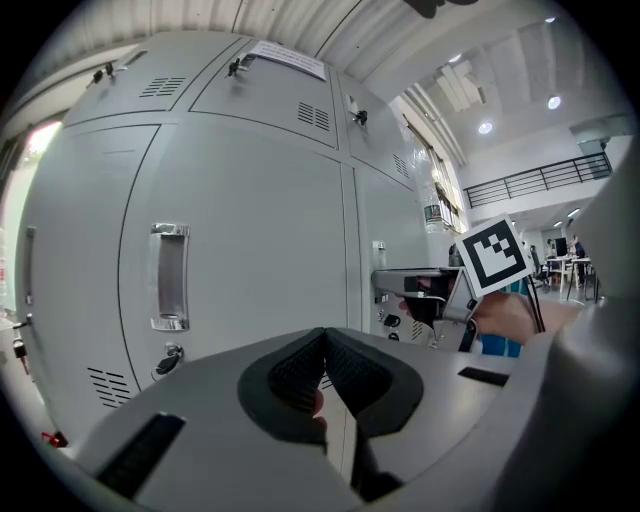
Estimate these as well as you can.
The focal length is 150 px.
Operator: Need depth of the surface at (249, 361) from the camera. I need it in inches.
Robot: 2.4 in
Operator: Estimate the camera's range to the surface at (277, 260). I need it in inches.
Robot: 6.8 in
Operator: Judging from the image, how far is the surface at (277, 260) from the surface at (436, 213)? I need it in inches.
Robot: 23.3 in
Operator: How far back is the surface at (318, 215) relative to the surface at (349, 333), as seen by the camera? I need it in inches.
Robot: 4.4 in
